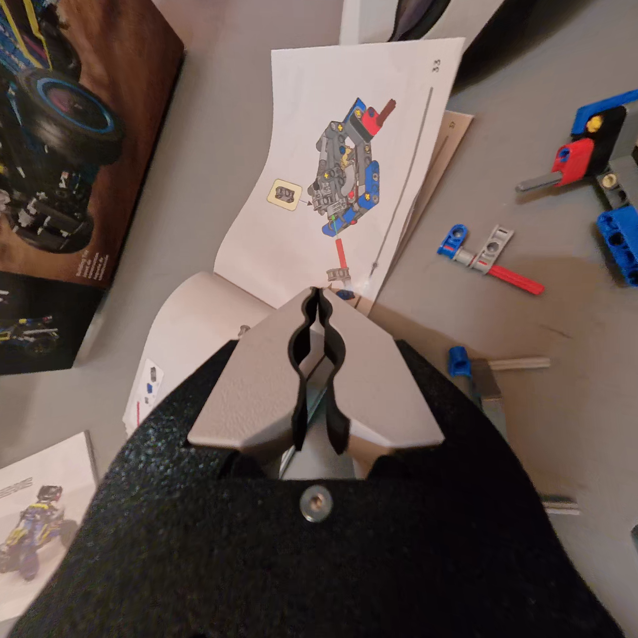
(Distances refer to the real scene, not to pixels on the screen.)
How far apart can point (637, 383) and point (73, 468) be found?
332mm

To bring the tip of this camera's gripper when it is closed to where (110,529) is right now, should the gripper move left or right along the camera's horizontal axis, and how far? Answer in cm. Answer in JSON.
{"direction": "left", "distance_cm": 3.9}

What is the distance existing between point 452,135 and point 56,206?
22.9cm

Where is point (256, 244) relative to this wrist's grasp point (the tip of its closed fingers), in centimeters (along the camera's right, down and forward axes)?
(-4.0, -3.3, 1.7)

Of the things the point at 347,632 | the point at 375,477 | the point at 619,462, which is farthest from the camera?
the point at 619,462

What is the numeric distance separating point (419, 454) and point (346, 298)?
98mm

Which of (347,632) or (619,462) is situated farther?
(619,462)

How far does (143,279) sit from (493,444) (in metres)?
0.22

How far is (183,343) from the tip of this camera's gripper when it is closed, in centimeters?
8.3

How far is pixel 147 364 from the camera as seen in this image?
0.541ft

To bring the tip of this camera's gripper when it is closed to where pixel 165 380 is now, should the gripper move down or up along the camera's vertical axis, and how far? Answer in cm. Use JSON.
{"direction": "down", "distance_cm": 5.1}

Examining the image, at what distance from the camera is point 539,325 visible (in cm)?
12.1

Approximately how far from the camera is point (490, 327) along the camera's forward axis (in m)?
0.13

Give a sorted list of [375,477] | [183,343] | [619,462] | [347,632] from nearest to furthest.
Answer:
[347,632] → [375,477] → [619,462] → [183,343]

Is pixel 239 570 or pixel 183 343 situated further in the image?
pixel 183 343

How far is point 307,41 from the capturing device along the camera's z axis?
0.559ft

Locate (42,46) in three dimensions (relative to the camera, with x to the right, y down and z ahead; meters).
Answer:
(-0.140, -0.138, 0.136)

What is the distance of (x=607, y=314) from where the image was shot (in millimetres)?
114

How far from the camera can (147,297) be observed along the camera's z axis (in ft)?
0.63

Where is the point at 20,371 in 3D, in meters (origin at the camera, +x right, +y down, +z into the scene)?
(-0.196, 0.034, 0.176)

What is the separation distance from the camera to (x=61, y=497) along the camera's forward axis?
19.6cm

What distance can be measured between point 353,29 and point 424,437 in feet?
0.53

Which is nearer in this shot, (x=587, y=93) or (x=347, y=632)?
(x=347, y=632)

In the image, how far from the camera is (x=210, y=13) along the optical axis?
0.20 meters

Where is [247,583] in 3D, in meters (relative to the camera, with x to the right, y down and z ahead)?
(-0.011, 0.040, 0.041)

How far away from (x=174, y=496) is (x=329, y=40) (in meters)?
0.24

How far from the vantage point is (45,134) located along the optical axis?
14.7 cm
